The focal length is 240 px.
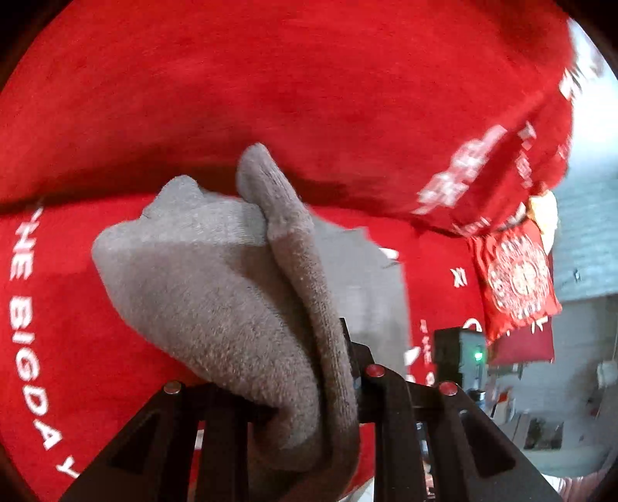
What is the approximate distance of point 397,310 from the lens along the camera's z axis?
353 millimetres

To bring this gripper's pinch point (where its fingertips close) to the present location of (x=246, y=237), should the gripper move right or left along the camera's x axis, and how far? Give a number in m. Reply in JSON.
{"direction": "left", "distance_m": 0.032}

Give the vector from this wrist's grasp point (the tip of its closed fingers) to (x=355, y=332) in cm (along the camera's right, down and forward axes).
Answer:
(5.7, 5.6, 16.3)

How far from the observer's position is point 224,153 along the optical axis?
0.575 feet

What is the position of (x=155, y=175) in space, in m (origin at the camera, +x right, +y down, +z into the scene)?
(-0.145, -0.081, 0.176)

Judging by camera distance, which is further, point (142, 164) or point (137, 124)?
point (142, 164)

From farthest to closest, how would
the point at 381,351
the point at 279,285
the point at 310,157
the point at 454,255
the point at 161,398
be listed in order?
the point at 454,255 > the point at 381,351 > the point at 310,157 > the point at 279,285 > the point at 161,398

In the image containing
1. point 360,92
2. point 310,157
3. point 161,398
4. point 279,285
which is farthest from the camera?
point 310,157

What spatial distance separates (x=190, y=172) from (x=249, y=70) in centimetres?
11.3

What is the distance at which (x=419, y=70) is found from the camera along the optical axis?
13.2 centimetres

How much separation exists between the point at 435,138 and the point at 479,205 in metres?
0.345

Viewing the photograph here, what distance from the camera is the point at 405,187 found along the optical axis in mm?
301

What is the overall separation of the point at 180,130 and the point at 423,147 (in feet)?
0.801

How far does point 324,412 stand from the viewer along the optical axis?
0.245ft

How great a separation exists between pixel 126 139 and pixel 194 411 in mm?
180

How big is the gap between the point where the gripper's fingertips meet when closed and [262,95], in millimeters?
152

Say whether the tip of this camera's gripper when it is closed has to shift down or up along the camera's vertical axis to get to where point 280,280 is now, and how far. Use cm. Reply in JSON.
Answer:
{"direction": "up", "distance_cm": 2.7}

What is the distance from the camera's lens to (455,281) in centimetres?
61.6

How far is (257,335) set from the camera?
0.280 ft

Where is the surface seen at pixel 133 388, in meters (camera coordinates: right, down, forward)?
(-0.169, 0.120, 0.156)

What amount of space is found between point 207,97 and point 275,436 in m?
0.186

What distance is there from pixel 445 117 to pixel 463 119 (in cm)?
3.1

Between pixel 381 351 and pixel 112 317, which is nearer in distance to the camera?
pixel 112 317

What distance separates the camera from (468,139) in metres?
0.227

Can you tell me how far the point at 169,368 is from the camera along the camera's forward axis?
0.185m

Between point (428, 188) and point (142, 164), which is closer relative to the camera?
point (142, 164)

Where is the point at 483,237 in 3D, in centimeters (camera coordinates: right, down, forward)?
(66.1, -9.4, 73.8)
